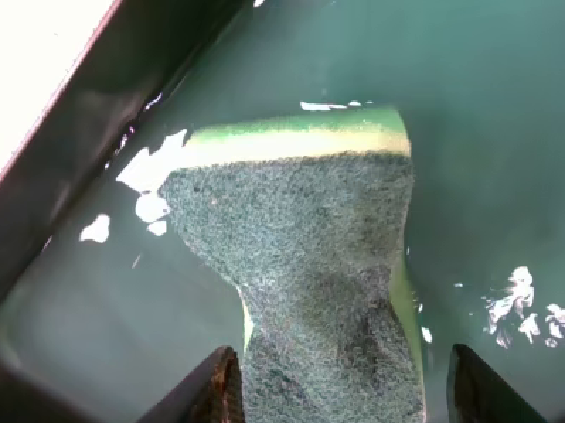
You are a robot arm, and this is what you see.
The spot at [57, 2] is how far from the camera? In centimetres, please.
Its depth is about 12 centimetres.
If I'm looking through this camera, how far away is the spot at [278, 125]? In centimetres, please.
Roughly 10 centimetres from the viewpoint.
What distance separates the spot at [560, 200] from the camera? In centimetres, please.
I'd say 12 centimetres.
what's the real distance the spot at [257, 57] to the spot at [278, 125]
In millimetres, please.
approx 27 millimetres
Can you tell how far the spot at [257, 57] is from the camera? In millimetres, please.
118 millimetres, roughly.
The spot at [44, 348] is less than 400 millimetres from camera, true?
Yes.
